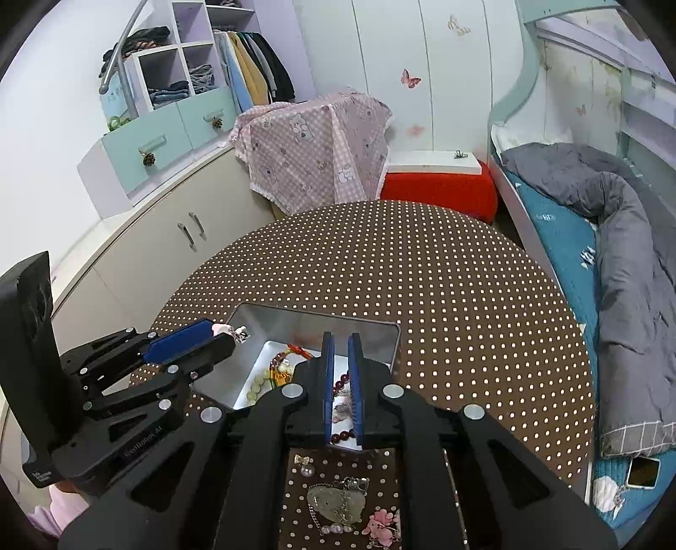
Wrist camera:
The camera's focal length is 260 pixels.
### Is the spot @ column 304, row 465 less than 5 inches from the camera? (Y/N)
N

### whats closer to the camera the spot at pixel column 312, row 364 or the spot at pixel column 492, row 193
spot at pixel column 312, row 364

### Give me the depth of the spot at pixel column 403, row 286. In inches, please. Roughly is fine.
12

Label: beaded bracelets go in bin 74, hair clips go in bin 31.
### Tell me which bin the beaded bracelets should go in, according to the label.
Bin 74

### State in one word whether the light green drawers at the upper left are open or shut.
Shut

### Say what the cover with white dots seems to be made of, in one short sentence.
It seems to be made of fabric.

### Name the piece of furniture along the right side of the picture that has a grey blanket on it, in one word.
Bed

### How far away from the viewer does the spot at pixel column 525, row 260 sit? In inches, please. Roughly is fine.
11

